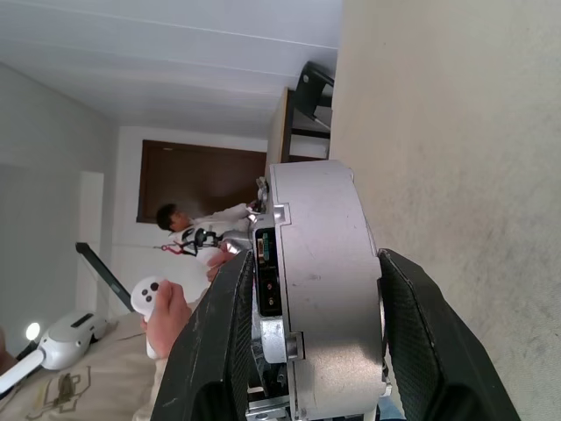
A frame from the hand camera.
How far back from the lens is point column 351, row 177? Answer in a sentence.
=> Point column 351, row 177 is at a depth of 10.5 centimeters.
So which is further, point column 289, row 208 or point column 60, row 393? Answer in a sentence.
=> Ranking point column 289, row 208 and point column 60, row 393 by depth, the farther comes out as point column 60, row 393.
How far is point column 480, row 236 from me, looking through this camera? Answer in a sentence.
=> The range from the camera to point column 480, row 236 is 23.6 centimeters.
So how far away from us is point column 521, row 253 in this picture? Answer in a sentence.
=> Relative to the camera, point column 521, row 253 sits at a depth of 20.5 centimeters.
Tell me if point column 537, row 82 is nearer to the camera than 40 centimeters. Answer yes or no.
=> Yes
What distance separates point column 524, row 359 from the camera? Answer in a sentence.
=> The camera sees point column 524, row 359 at a depth of 19.9 centimeters.
